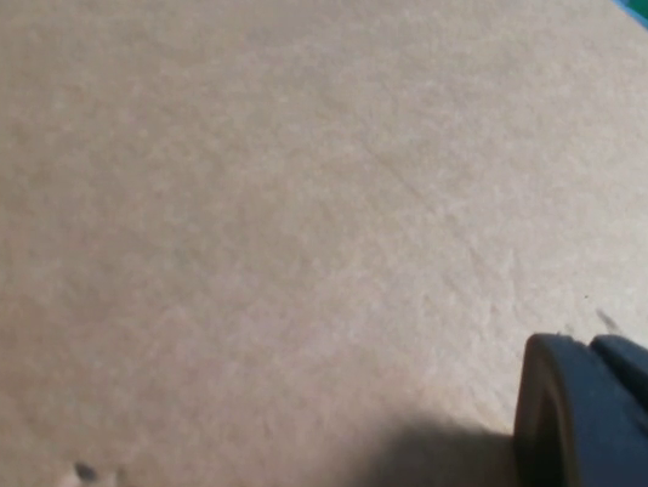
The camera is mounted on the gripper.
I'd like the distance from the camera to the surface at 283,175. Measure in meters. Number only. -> 0.161
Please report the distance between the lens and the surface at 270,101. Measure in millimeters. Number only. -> 175
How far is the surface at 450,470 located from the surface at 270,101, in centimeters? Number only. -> 9.3
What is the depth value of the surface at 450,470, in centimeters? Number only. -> 13.0
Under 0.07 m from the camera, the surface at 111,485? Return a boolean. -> False
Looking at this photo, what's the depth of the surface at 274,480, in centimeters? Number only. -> 11.7
